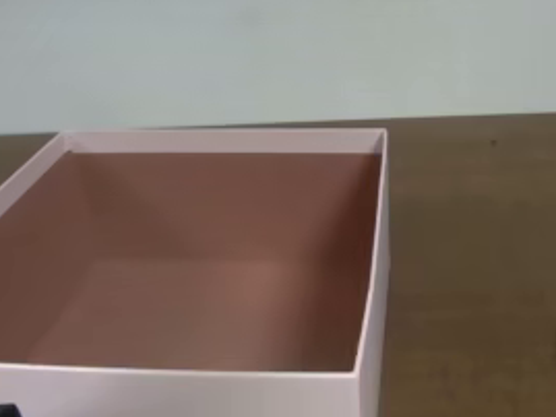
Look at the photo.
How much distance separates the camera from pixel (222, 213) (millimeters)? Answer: Depth: 420mm.
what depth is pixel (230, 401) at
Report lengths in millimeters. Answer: I'd estimate 224mm.
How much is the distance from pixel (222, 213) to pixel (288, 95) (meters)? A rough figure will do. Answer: Best guess: 0.24m.
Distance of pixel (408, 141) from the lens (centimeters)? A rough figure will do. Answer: Close to 57cm.
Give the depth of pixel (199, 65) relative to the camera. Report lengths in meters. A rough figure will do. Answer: Estimated at 0.62m.
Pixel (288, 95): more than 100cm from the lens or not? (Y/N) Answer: N
